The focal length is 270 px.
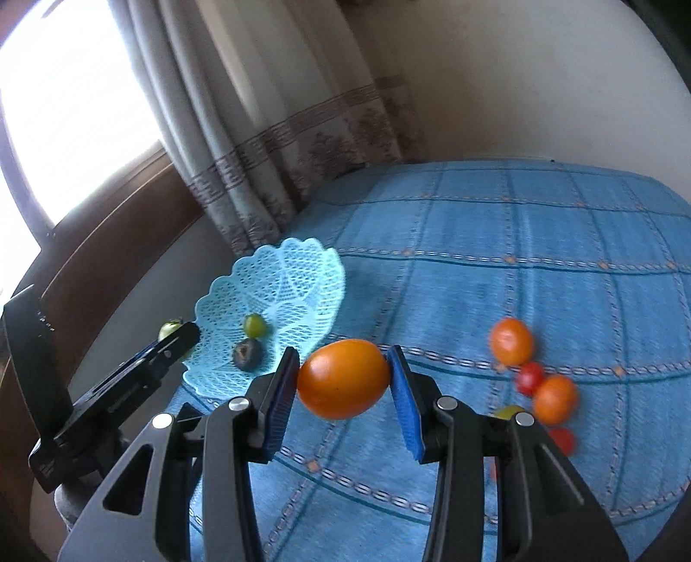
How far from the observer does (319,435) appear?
0.677 ft

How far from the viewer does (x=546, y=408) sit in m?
0.130

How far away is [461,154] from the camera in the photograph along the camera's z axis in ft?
3.148

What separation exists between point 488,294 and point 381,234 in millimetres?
175

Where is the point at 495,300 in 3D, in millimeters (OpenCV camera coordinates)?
(151, 15, 235)

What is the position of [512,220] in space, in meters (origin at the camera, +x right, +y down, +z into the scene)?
(0.223, -0.086, 0.292)

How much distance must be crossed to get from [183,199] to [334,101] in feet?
1.350

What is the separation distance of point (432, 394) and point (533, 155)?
116.8cm

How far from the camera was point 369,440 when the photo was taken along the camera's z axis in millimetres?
191

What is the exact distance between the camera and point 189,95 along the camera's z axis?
0.805ft

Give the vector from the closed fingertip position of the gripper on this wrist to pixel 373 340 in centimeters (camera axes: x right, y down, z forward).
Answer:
(2.8, 1.7, 12.7)

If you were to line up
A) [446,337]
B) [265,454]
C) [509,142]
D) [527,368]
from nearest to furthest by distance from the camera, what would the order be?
[265,454]
[527,368]
[446,337]
[509,142]

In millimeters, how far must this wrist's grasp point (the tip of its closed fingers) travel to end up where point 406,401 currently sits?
49

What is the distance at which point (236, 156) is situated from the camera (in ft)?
1.091

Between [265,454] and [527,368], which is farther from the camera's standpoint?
[527,368]

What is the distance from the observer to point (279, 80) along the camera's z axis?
423 millimetres

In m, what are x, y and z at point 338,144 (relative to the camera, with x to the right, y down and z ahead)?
(-0.012, -0.343, 0.582)

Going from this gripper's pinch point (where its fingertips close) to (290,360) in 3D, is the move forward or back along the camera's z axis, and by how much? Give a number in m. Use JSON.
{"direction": "back", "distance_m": 0.021}

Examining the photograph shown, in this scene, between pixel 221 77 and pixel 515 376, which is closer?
pixel 515 376

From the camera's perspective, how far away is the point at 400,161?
766mm

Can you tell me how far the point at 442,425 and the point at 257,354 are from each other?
0.788 feet

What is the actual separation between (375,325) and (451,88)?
3.368ft

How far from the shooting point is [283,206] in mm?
452

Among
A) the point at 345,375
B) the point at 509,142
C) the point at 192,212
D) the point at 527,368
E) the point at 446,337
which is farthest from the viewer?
the point at 509,142

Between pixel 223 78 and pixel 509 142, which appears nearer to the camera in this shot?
pixel 223 78

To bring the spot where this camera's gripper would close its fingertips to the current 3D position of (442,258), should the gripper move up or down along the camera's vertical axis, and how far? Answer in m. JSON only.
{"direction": "up", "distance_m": 0.068}

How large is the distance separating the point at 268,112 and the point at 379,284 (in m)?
0.380
